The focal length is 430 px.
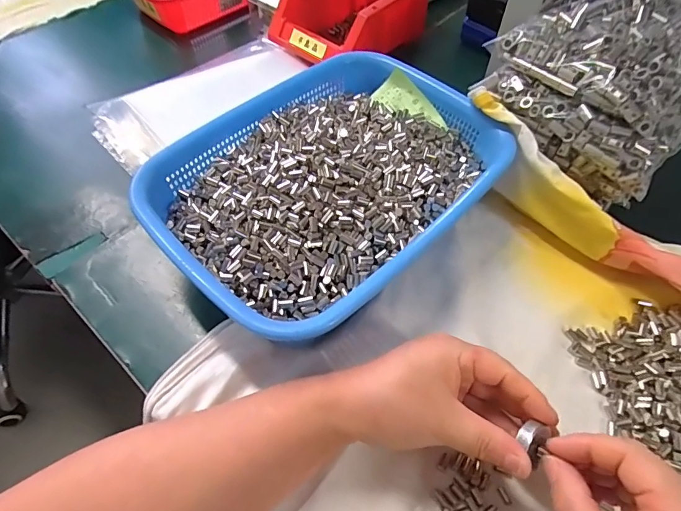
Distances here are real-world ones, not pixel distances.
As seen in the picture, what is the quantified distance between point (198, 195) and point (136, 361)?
0.137 meters

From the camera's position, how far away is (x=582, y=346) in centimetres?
33.3

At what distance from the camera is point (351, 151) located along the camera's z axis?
359 mm

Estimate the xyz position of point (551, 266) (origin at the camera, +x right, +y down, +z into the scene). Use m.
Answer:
(0.183, 0.010, 0.372)

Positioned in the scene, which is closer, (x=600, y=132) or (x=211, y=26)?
(x=600, y=132)

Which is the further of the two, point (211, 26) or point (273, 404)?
point (211, 26)

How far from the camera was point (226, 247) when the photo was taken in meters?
0.318

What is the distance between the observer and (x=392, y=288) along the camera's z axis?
0.358 metres

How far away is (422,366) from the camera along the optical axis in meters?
0.248

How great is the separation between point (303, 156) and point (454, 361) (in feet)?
0.647

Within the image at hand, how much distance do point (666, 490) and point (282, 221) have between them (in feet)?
0.876

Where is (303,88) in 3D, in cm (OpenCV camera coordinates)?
(-3.5, -15.9, 40.9)

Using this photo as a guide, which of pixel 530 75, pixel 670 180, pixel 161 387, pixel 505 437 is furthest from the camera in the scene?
pixel 670 180

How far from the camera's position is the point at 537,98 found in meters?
0.358

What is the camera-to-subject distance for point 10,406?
39.24 inches

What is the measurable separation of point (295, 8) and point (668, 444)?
21.68 inches

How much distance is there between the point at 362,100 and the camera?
1.417 feet

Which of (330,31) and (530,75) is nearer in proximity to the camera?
(530,75)

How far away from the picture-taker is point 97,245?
0.380 metres

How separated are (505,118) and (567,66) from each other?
5.7cm

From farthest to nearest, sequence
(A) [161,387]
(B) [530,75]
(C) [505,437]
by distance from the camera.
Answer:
(B) [530,75] → (A) [161,387] → (C) [505,437]

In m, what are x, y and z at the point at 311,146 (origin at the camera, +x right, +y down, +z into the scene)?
(-0.024, -0.091, 0.357)

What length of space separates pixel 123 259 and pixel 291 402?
0.212 metres
